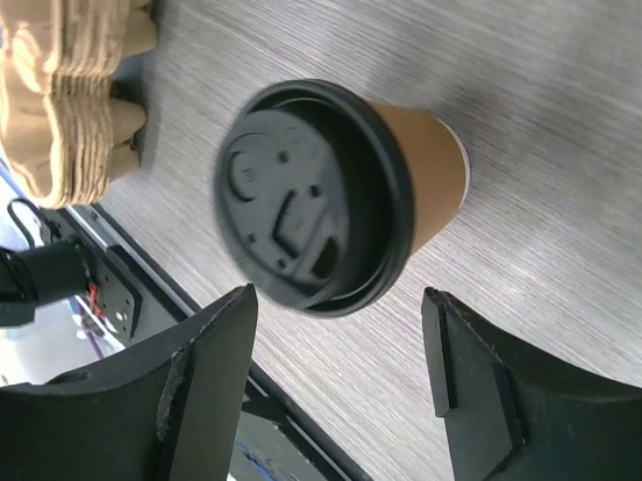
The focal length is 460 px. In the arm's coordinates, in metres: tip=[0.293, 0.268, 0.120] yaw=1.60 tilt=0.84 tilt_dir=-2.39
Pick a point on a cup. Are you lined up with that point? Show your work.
Cup: at (337, 184)
Spot straight below the gripper: (355, 291)
Gap right in the picture ≈ -0.002 m
Gap up in the picture ≈ 0.038 m
Picture right, in the arm's axes = (cos(yaw), sin(yaw)) = (cos(1.60), sin(1.60)) = (-0.029, 1.000)
Picture up, in the arm's axes = (-sin(yaw), cos(yaw)) = (-1.000, -0.029)
Move = gap right · picture right + gap up · picture up = -0.002 · (-0.029, 1.000) + 0.038 · (-1.000, -0.029) = (-0.038, -0.003) m
Target = tip + move = (0.293, 0.268) + (-0.038, -0.003) = (0.255, 0.265) m
Distance to move = √((-0.038)² + (-0.003)²) = 0.038 m
Lined up (within 0.02 m)? 0.038 ≥ 0.02, so no
